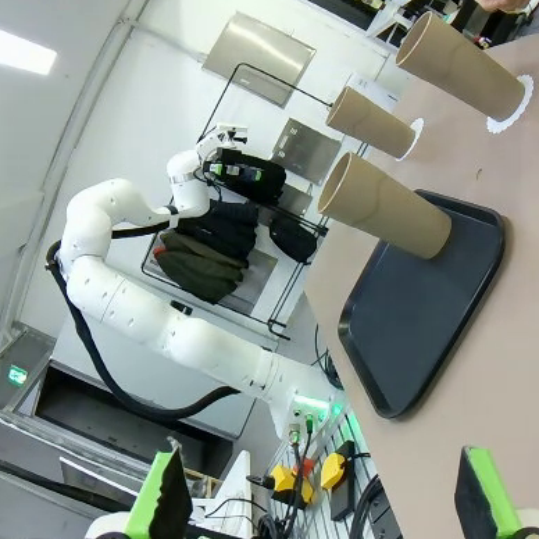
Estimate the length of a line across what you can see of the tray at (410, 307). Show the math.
Physical span ≈ 26.7 cm
Edge pixels: (364, 386), (470, 203)
Apparent span = √((470 - 364)² + (386 - 203)²) = 211 px
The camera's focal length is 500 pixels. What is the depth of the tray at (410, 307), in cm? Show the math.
Depth = focal length · physical span / apparent span = 500 · 26.7 / 211 = 63.3 cm
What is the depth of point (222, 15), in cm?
368.3
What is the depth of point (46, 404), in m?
4.711
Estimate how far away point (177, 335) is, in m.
1.010
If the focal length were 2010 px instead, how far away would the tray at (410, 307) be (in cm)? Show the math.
Depth = focal length · physical span / apparent span = 2010 · 26.7 / 211 = 254.3 cm
